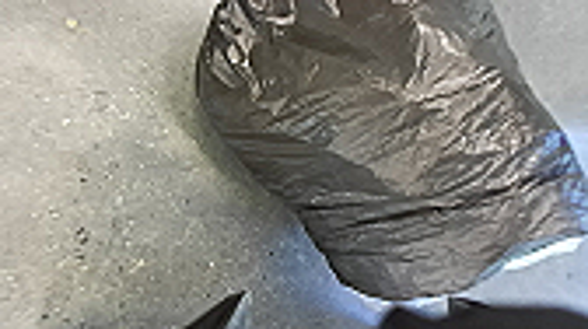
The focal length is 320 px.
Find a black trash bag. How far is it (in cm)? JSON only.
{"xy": [383, 120], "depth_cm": 21.8}
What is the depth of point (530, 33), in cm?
68.7
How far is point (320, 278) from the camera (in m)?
0.476
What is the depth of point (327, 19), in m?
0.219
